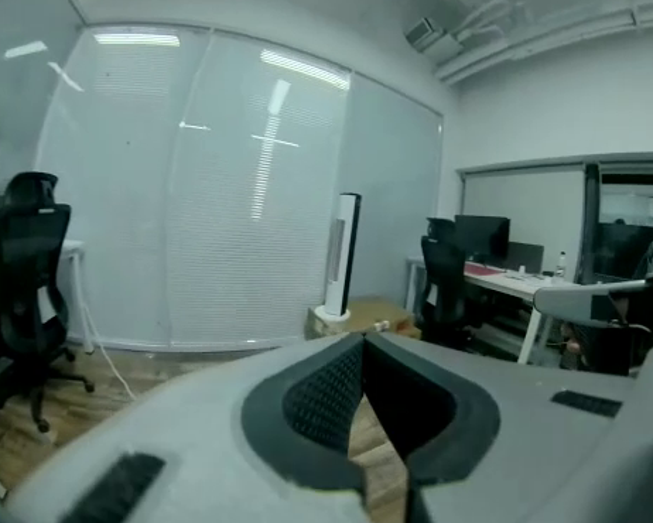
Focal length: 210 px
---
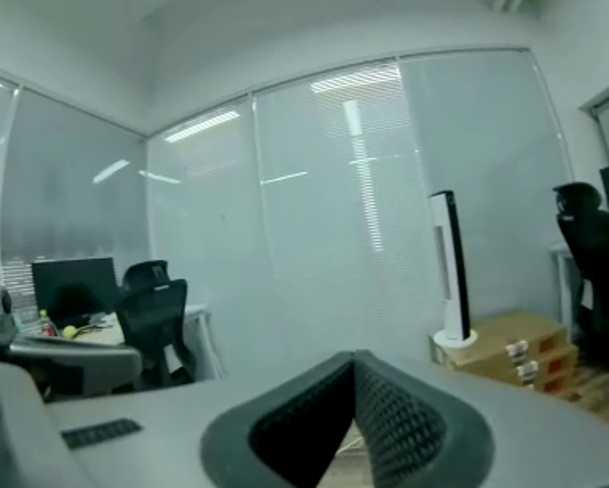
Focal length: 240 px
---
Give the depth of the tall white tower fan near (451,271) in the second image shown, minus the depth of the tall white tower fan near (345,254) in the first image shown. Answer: -0.9ft
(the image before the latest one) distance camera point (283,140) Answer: around 4.6ft
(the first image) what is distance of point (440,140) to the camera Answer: around 6.3ft
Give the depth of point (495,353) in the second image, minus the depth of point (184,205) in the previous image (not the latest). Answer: -1.3ft
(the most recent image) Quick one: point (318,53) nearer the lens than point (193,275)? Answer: yes
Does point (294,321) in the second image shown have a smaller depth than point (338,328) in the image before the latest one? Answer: no
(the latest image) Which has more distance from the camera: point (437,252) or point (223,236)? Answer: point (223,236)
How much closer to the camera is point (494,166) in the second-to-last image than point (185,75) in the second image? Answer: 1.1ft
